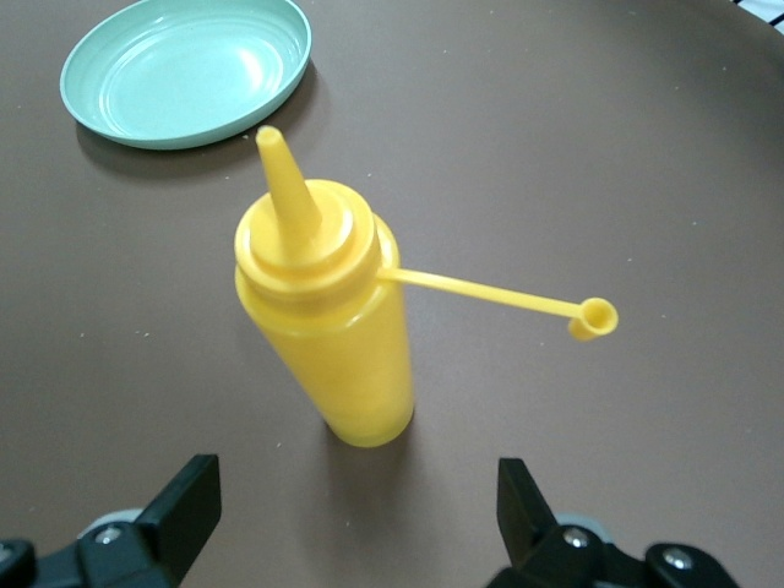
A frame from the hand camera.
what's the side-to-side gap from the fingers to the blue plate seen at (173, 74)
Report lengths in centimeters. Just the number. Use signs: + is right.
-17.3
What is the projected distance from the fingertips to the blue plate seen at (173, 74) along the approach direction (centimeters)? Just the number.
26.0
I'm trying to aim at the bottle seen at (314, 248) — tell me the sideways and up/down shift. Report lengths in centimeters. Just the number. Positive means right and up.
(-0.9, 7.7)
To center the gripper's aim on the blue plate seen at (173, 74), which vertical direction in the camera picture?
up
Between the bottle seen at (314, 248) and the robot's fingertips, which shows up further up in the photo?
the bottle seen at (314, 248)
